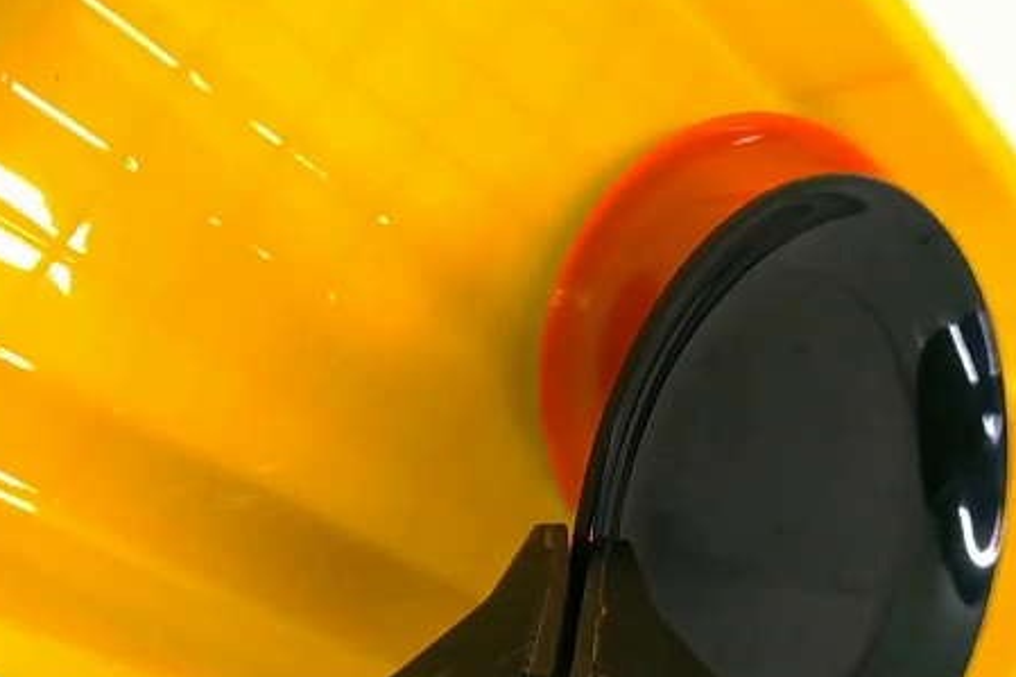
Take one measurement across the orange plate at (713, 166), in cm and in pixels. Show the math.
Actual span ≈ 11.4 cm
Edge pixels: (541, 400), (798, 116)
Span in pixels = √((798 − 541)² + (400 − 116)²) = 383 px
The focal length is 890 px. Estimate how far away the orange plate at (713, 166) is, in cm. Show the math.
Depth = focal length × actual span / span in pixels = 890 × 11.4 / 383 = 26.5 cm
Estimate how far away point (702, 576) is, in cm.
17.6
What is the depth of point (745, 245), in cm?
16.5
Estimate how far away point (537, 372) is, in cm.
26.6
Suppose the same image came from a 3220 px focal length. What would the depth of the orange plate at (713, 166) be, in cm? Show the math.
Depth = focal length × actual span / span in pixels = 3220 × 11.4 / 383 = 95.8 cm
